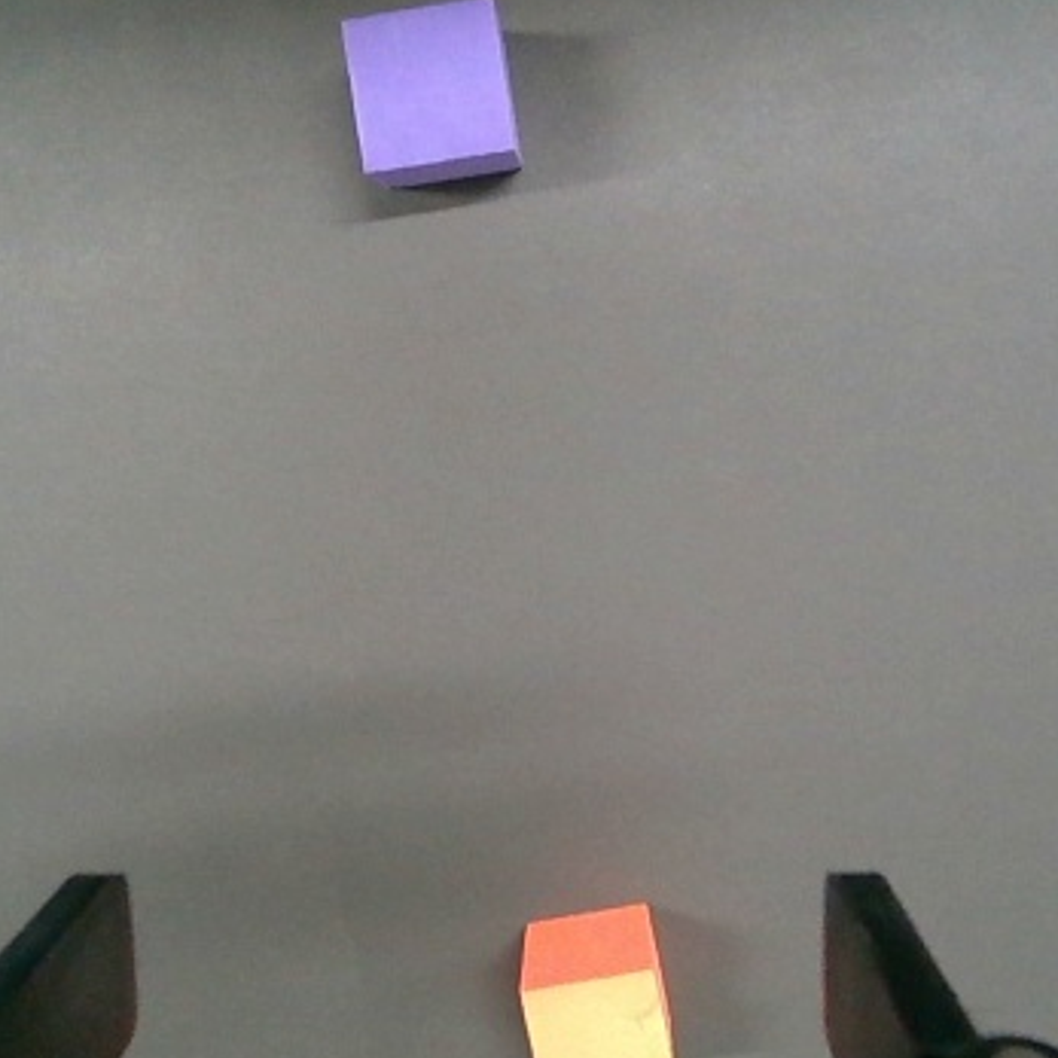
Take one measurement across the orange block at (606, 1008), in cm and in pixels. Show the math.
Physical size ~ 6.2 cm
Opposite edges: (528, 1022), (666, 999)
Apparent size = sqrt((666 - 528)**2 + (1022 - 999)**2) = 140 px
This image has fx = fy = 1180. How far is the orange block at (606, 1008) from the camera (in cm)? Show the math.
Depth = focal length * physical size / apparent size = 1180 * 6.2 / 140 = 52.3 cm
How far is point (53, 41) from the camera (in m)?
0.52
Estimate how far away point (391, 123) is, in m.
0.47
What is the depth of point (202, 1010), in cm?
59.2
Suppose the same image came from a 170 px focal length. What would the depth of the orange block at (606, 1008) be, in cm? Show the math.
Depth = focal length * physical size / apparent size = 170 * 6.2 / 140 = 7.5 cm
